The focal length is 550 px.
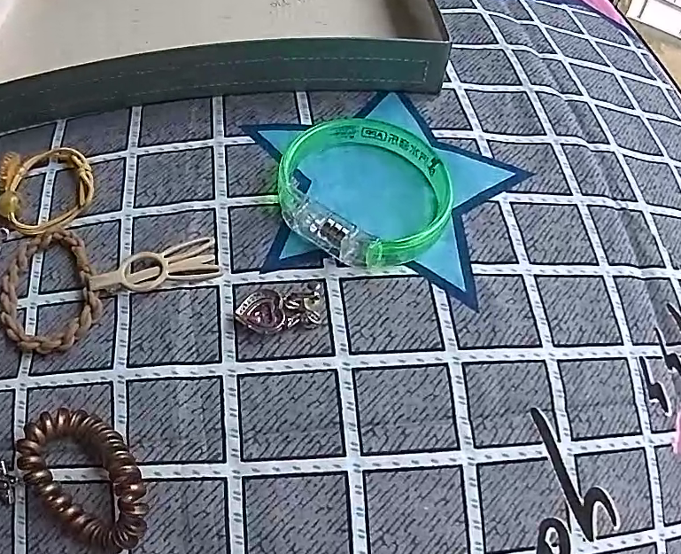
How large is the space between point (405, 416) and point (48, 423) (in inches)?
5.25

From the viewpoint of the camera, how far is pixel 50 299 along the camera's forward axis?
212mm

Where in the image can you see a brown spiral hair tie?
[84,479]

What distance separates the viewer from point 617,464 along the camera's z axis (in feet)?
0.635

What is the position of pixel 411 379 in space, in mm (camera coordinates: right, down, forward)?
(27, 38, 203)

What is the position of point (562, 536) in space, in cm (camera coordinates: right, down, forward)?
(8.9, 9.1, 17.8)

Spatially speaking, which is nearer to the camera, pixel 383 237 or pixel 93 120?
pixel 383 237

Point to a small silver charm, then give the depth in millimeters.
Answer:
[274, 311], 210 millimeters

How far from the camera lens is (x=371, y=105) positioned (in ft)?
0.907

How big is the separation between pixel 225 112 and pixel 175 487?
0.610ft

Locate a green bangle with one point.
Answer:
(362,191)

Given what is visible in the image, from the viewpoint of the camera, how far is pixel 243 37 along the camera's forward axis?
298 mm

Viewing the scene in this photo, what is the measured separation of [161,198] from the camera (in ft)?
0.787

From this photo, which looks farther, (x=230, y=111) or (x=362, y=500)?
(x=230, y=111)

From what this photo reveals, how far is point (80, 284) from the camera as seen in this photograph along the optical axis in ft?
0.711

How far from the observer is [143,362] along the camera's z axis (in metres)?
0.199

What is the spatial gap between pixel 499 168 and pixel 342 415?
0.148 m

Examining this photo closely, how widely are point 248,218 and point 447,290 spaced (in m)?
0.090

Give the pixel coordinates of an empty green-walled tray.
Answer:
(182, 81)

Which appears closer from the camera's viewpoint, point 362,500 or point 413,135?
point 362,500

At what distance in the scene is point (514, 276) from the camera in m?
0.231
